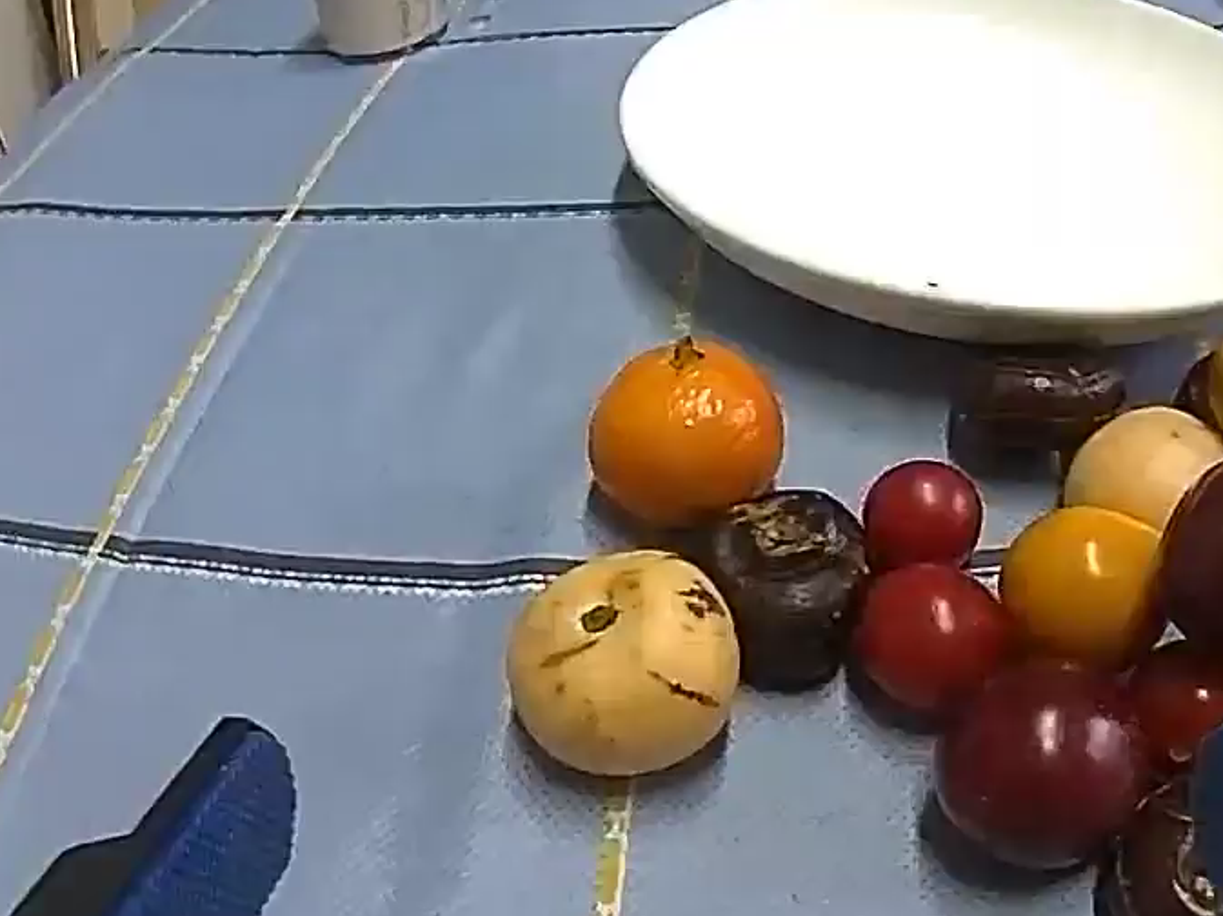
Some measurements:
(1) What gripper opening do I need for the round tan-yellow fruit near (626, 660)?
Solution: About 4.6 centimeters.
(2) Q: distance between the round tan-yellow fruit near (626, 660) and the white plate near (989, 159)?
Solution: About 26.5 centimeters.
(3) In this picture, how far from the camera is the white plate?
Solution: About 40.1 centimeters.
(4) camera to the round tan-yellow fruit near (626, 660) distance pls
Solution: About 20.7 centimeters.
